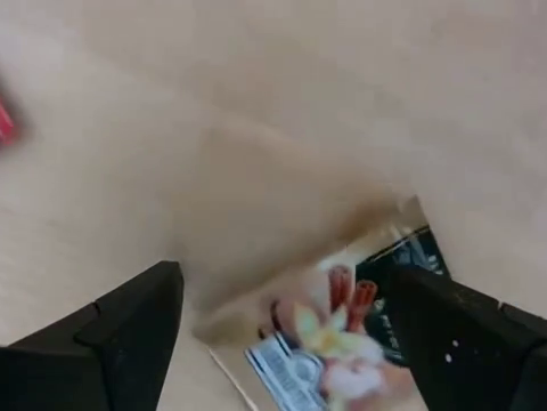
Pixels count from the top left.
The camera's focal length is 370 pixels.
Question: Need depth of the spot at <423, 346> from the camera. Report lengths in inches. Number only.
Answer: 3.5

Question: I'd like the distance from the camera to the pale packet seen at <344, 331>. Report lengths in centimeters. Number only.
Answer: 11.8

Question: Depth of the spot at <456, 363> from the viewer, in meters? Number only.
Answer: 0.077

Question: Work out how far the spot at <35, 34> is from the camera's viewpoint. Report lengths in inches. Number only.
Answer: 3.0

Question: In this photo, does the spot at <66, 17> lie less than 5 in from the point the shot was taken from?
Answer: yes

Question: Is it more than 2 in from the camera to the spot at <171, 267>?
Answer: yes

